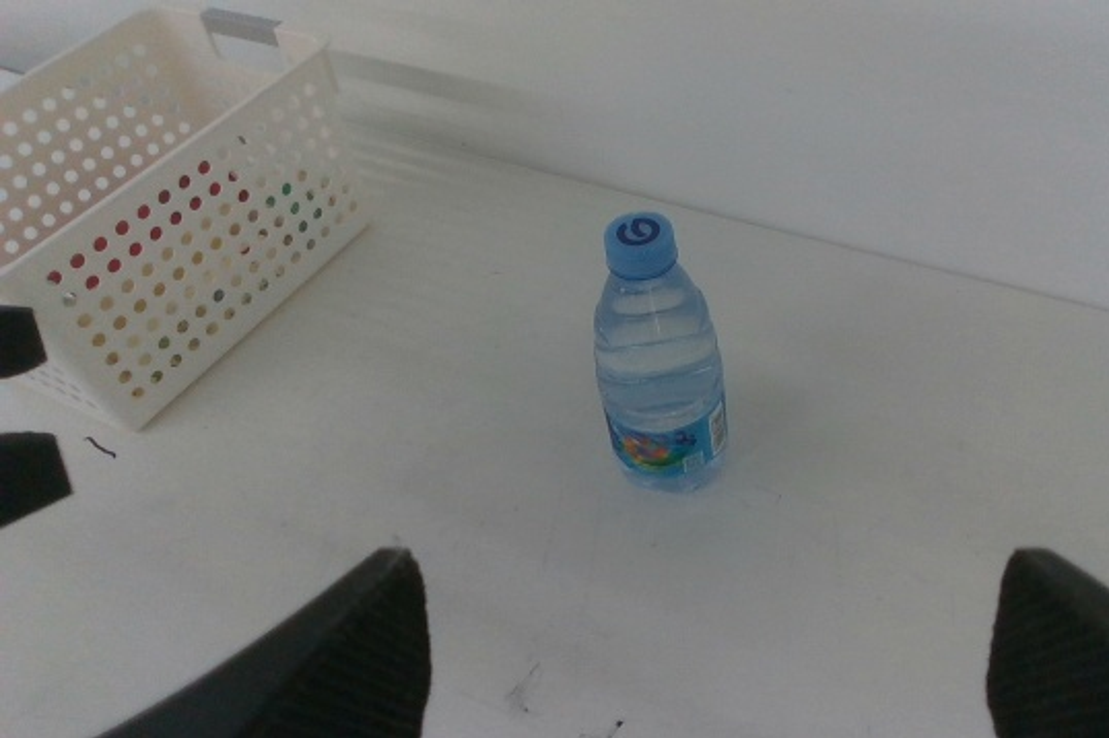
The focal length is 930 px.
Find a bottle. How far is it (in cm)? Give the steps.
Position in the image: (660, 361)
Endpoints: (595, 360), (717, 343)
Apparent span = √((717 - 595)² + (360 - 343)²) = 123 px
Physical span ≈ 5.9 cm
Depth = focal length × physical span / apparent span = 930 × 5.9 / 123 = 44.6 cm
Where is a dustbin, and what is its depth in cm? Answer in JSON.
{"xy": [165, 227], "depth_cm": 53.7}
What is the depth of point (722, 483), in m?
0.525
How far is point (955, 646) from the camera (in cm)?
44.5
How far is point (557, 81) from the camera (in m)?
0.689
